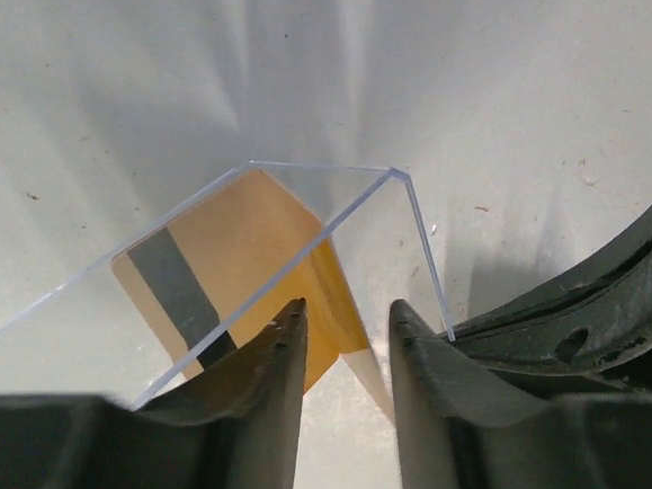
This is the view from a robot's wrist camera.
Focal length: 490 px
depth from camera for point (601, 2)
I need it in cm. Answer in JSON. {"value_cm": 16.6}
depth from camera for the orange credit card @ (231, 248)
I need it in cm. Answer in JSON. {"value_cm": 16.2}
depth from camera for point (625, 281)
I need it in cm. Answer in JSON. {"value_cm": 9.1}
